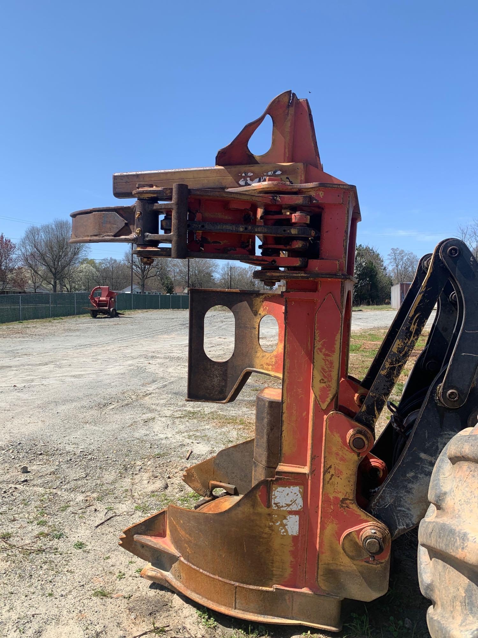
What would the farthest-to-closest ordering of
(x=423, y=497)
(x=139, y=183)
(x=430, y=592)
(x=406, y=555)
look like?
(x=406, y=555)
(x=139, y=183)
(x=423, y=497)
(x=430, y=592)

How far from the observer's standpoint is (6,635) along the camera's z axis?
7.79ft

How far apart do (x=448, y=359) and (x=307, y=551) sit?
3.86 ft

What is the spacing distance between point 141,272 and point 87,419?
57704 mm

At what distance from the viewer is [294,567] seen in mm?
2275

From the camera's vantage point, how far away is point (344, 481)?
2150 mm

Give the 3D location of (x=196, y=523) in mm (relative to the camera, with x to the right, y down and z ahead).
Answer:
(-233, 1119, 2490)

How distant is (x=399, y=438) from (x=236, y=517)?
1051 mm

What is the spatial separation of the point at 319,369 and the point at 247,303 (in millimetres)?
809

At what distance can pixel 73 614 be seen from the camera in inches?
100

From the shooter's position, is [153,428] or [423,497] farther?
[153,428]

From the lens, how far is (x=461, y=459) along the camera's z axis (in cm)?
159

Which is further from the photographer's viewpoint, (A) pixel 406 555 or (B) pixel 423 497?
(A) pixel 406 555

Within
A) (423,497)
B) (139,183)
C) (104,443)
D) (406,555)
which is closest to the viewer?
(423,497)

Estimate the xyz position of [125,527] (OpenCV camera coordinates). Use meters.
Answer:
(-0.87, 1.58, 3.46)

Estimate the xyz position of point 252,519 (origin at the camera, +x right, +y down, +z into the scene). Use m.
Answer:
(0.07, 1.03, 2.33)

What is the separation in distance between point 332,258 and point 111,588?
7.75 ft

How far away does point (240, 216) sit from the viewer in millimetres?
2307

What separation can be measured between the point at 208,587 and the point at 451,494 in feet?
4.89

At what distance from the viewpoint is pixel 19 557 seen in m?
3.05

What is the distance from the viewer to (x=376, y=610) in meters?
2.47

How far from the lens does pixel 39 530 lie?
3.39 meters

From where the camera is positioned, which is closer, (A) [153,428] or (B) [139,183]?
(B) [139,183]
